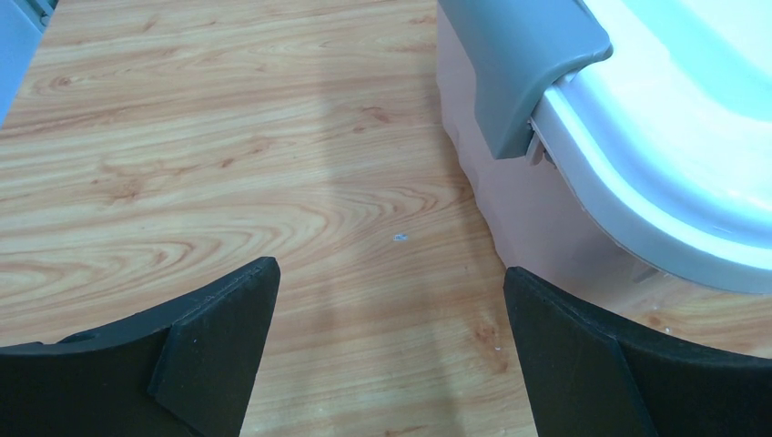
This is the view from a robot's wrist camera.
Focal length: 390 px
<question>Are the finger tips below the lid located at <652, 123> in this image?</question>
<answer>yes</answer>
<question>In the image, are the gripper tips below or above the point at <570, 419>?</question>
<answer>above</answer>
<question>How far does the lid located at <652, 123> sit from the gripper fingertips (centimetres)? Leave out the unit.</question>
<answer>9.6</answer>
